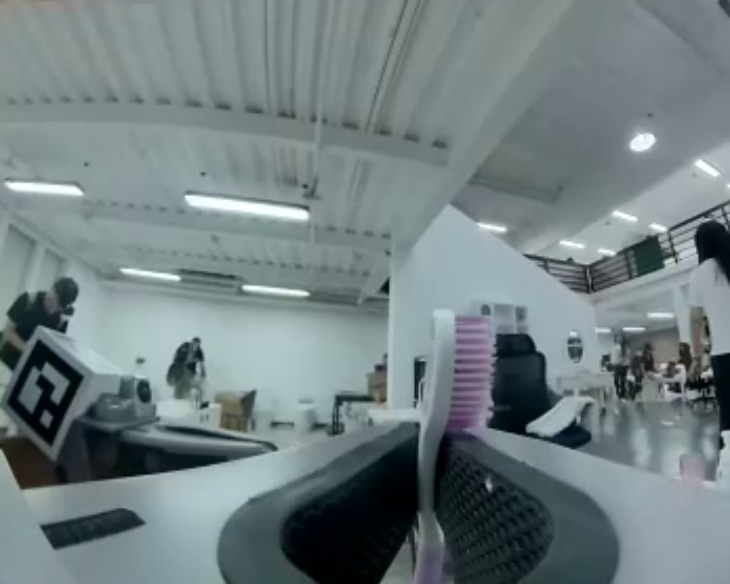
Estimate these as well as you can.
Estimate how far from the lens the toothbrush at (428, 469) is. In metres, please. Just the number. 0.10
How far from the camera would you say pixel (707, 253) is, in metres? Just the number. 1.08
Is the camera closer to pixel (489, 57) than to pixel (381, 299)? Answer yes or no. yes
